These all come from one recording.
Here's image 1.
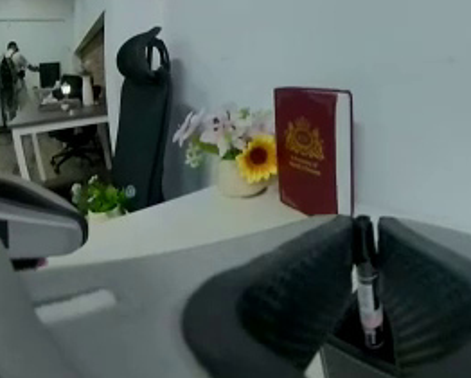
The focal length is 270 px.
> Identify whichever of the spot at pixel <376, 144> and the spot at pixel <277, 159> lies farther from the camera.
the spot at pixel <277, 159>
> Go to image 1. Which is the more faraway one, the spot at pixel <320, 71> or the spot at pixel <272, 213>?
the spot at pixel <272, 213>
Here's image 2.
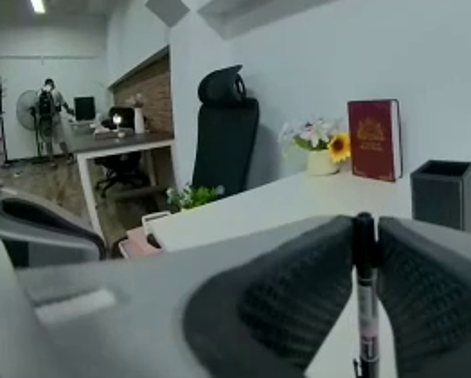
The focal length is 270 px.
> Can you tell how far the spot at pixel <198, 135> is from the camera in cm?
141.0 centimeters
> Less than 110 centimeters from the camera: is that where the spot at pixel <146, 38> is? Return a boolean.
false
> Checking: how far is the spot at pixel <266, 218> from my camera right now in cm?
62.5 centimeters
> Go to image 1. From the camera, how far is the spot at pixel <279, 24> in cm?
50.6 centimeters
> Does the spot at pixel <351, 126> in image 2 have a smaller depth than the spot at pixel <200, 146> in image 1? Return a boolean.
false
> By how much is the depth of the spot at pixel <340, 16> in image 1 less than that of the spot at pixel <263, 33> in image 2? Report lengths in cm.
69.3 centimeters
